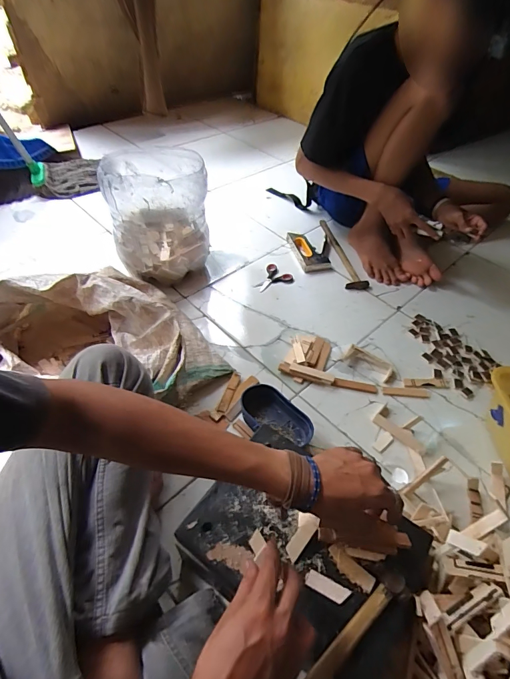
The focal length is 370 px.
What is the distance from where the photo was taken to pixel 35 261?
3.397 feet

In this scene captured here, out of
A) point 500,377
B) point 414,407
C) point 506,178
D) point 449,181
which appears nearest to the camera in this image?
point 500,377

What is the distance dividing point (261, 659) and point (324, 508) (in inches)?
5.60

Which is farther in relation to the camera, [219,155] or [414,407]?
[219,155]

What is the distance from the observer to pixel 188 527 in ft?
1.605

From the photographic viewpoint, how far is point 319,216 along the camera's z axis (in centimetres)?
126.2

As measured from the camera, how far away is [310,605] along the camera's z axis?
438 millimetres

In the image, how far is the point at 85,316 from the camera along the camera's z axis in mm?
876

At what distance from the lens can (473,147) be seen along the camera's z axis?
4.830 feet

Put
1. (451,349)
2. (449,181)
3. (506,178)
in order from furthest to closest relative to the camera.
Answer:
(506,178) → (449,181) → (451,349)

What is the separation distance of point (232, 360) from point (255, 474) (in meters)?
0.457

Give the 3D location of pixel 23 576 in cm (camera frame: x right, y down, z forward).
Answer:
(-26.4, 27.0, 42.3)

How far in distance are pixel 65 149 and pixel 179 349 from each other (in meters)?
1.179

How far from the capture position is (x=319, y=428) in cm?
74.8

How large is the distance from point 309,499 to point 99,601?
29.0cm

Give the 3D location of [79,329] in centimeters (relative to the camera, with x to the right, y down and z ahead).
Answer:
(-41.4, -2.3, 88.0)

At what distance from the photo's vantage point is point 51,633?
397 millimetres

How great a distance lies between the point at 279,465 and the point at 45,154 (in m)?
1.399

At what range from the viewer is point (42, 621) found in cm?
40.1

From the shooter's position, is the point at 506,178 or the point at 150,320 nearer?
the point at 150,320

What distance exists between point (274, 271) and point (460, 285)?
0.523 metres

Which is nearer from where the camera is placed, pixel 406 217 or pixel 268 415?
pixel 268 415

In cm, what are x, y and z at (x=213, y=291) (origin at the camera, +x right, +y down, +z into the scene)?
(-11.0, -12.9, 99.6)
